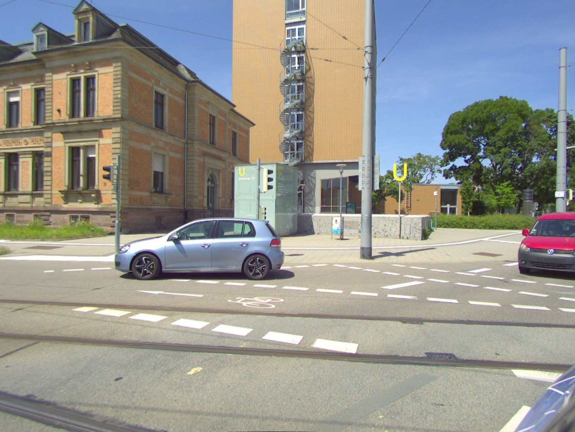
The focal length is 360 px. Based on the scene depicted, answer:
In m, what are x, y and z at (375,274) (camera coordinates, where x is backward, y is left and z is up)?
(-9.79, -2.38, -1.51)

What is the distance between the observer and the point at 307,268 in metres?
10.8

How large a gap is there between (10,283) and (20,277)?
74 cm

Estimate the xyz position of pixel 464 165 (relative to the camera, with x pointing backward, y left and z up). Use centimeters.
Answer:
(-6603, -3198, 890)

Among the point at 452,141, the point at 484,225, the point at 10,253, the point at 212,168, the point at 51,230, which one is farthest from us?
the point at 452,141

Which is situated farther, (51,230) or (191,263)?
(51,230)

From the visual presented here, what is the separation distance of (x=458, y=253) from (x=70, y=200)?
21.6 meters

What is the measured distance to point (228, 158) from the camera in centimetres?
3444

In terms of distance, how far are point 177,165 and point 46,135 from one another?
27.2 ft

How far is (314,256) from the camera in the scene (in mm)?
13340

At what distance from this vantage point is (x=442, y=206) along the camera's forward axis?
46.5 metres

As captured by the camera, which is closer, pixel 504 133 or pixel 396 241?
pixel 396 241

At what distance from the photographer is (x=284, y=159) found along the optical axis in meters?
46.9

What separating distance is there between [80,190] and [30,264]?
38.3ft

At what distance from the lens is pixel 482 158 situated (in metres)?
62.1

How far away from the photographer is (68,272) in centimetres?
907

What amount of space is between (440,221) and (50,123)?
36474mm

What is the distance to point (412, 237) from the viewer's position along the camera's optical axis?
848 inches

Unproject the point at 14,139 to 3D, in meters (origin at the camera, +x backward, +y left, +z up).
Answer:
(-23.65, 18.68, 5.03)

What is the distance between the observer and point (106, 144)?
67.7ft

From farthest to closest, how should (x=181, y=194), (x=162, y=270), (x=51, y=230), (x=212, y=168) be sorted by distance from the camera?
(x=212, y=168) → (x=181, y=194) → (x=51, y=230) → (x=162, y=270)

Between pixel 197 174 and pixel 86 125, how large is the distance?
27.8 ft
